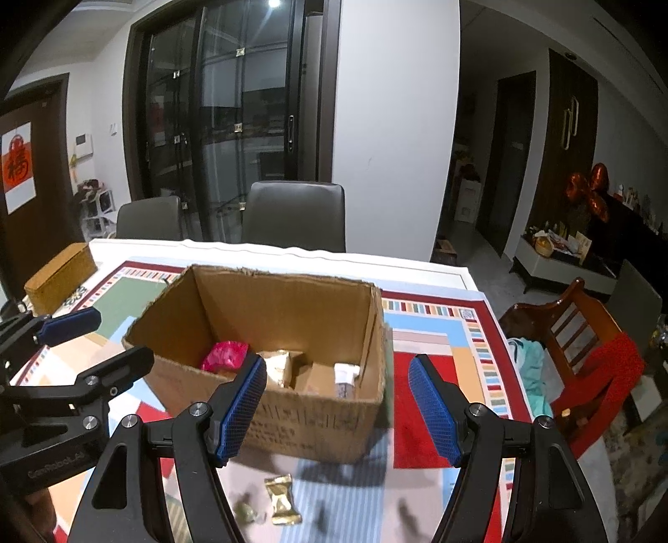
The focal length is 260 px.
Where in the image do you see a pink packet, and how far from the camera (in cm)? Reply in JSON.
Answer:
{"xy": [223, 356], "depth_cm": 30.3}

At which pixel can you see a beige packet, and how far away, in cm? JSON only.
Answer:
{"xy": [278, 366], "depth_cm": 30.1}

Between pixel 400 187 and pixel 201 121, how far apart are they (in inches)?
50.49

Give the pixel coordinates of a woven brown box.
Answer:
(61, 280)

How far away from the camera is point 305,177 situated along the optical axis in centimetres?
135.6

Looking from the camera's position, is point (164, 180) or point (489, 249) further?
point (489, 249)

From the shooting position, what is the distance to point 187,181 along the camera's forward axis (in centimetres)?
147.8

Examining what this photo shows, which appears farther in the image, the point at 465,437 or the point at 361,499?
the point at 361,499

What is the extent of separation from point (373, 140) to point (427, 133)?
0.269 m

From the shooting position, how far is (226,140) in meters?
1.274

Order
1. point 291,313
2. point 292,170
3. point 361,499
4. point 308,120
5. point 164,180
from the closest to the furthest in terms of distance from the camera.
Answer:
point 361,499
point 291,313
point 308,120
point 292,170
point 164,180

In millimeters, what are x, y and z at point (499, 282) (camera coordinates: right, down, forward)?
(1407, -41, 1938)

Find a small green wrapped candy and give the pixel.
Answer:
(247,512)

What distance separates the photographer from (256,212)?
2.908 feet

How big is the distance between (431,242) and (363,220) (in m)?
0.400

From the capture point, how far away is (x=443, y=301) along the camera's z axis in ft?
1.633

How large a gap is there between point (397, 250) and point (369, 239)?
17.1cm

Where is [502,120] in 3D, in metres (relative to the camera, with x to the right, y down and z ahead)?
(1.988, -2.030, 2.149)

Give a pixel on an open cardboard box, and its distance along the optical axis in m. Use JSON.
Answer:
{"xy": [309, 422], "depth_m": 0.173}

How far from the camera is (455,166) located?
2.940 m

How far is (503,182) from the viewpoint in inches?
92.67

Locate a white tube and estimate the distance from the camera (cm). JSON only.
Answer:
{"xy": [345, 378], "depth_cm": 31.2}

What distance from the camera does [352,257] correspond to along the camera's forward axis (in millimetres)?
630
